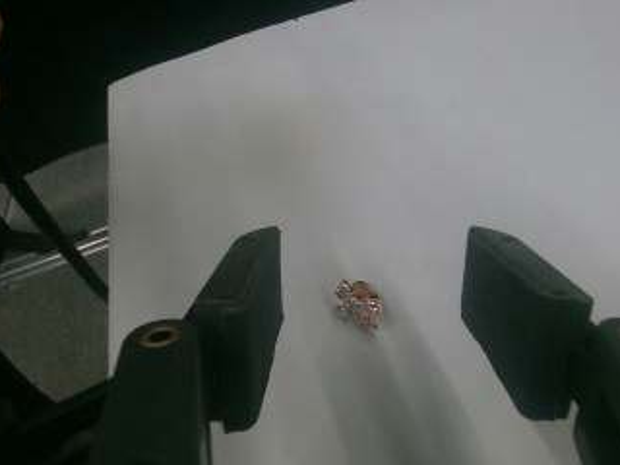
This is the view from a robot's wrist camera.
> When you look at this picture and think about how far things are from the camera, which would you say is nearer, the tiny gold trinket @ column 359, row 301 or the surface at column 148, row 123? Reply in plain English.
It looks like the tiny gold trinket @ column 359, row 301 is nearer.
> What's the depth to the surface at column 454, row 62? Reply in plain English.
The camera is 21.4 cm from the surface at column 454, row 62.
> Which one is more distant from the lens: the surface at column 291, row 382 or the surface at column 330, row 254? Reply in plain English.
The surface at column 330, row 254 is the more distant one.
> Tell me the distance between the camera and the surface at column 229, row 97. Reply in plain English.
Estimated at 23.1 cm.
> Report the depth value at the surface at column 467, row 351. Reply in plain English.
About 12.2 cm.
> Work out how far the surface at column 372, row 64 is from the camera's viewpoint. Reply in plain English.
About 22.6 cm from the camera.
